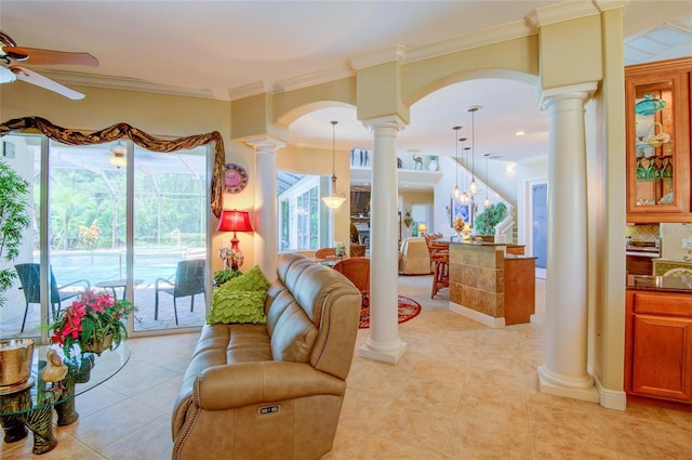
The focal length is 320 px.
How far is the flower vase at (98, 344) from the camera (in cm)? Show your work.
Opposite edges: (84, 349), (112, 341)
True size ~ 19.4 cm
Apparent size = sqrt((112 - 84)**2 + (349 - 341)**2) = 29 px
Distance from the camera = focal length * true size / apparent size = 320 * 19.4 / 29 = 214.1 cm
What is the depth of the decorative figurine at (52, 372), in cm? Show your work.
Opposite edges: (58, 352), (47, 389)
True size ~ 22.5 cm
Apparent size = sqrt((58 - 47)**2 + (389 - 352)**2) = 39 px
Distance from the camera = focal length * true size / apparent size = 320 * 22.5 / 39 = 184.6 cm
